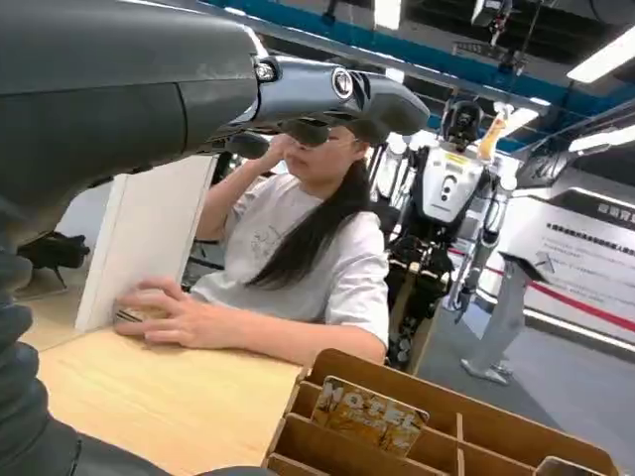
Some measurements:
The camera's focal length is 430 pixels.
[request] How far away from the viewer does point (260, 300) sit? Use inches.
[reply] It's 34.0 inches away.
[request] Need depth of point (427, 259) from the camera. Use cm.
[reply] Estimated at 203.3 centimetres.
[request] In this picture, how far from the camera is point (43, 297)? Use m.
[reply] It's about 0.522 metres away.
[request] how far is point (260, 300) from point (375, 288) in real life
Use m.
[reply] Just about 0.251 metres.
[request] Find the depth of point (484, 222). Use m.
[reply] That's 1.962 metres.
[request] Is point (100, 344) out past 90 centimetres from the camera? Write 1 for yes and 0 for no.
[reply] 0
